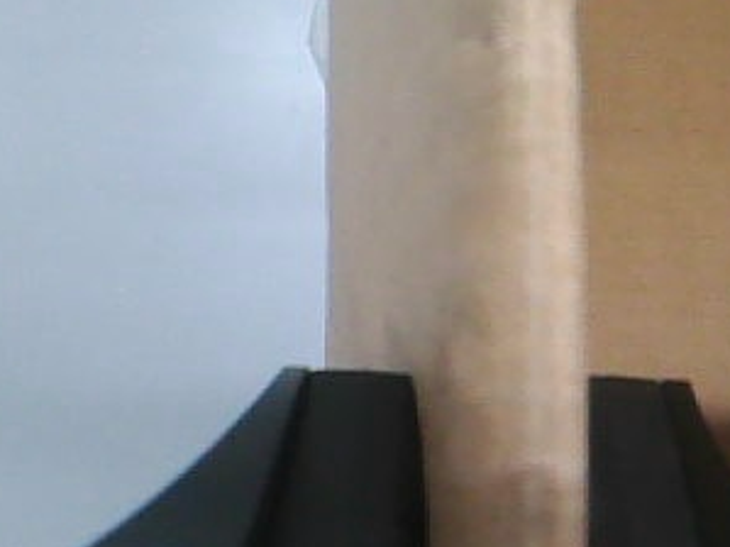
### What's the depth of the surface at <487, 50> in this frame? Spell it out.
Ten centimetres.

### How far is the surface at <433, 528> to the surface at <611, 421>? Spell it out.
Two centimetres.

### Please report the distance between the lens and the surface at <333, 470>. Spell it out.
Ten centimetres.

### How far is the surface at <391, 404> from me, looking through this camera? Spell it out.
Ten centimetres.

